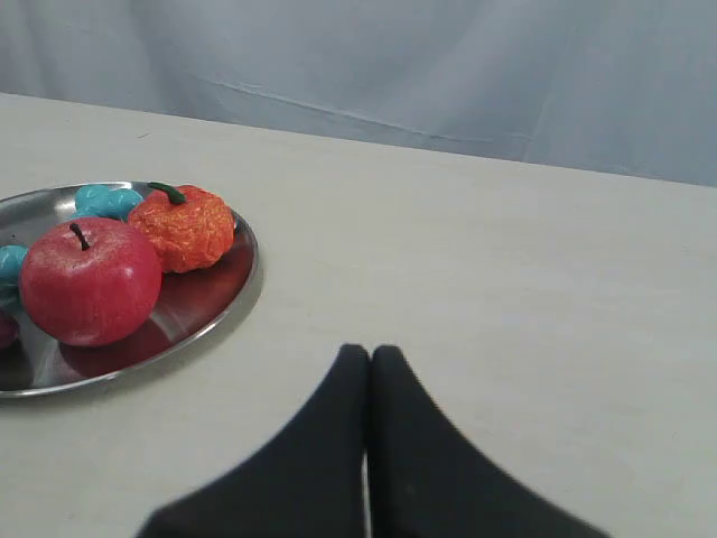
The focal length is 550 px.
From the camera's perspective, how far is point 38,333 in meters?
0.373

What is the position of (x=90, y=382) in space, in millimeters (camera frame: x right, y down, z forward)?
(-156, 79, 325)

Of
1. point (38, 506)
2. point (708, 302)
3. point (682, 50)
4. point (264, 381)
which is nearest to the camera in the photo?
point (38, 506)

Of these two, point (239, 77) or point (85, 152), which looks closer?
point (85, 152)

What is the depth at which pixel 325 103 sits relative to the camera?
40.56 inches

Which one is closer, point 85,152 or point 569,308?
point 569,308

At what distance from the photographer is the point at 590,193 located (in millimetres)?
607

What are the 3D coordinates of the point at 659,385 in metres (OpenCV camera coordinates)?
(0.202, 0.092, 0.373)

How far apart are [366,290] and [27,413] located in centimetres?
23.9

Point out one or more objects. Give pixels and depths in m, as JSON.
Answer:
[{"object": "plate", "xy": [230, 294], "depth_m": 0.415}, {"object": "bone", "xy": [108, 201], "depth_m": 0.478}]

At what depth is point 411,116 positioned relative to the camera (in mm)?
1019

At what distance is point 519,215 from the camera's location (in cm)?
55.6

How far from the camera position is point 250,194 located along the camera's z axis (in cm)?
56.3

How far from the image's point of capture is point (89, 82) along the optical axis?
3.487 feet

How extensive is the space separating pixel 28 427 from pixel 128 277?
0.099 meters

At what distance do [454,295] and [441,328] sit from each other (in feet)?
0.145

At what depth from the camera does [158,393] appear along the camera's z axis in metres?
0.343

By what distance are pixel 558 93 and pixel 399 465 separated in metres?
0.986
